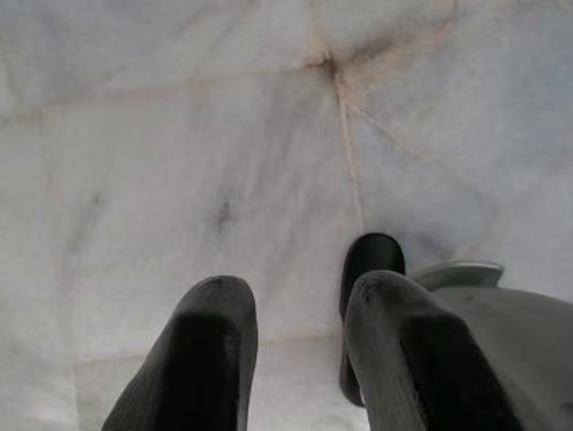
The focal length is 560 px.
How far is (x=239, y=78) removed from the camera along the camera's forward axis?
2.173 ft

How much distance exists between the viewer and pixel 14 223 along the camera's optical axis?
26.24 inches

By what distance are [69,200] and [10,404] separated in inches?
10.44

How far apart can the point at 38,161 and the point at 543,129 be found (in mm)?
595

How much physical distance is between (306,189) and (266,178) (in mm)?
48

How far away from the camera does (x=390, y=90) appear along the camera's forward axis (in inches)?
25.71

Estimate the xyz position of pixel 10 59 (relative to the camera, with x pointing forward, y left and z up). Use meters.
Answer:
(0.678, 0.341, 0.192)

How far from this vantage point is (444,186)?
0.641m

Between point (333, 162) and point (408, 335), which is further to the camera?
point (333, 162)

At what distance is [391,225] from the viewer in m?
0.640

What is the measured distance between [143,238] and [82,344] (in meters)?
0.151

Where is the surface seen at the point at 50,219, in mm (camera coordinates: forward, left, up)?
(664, 289, -5)

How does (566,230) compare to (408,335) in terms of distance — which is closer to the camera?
(408,335)

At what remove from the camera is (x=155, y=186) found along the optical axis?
0.659 m

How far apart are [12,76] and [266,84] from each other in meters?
0.315

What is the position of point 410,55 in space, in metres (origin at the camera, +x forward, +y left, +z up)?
(0.656, -0.142, 0.183)

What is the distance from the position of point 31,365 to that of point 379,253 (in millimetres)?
444

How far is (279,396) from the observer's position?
0.634m

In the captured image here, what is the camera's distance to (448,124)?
2.122ft

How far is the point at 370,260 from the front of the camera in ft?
2.060

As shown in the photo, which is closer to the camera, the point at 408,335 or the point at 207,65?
the point at 408,335
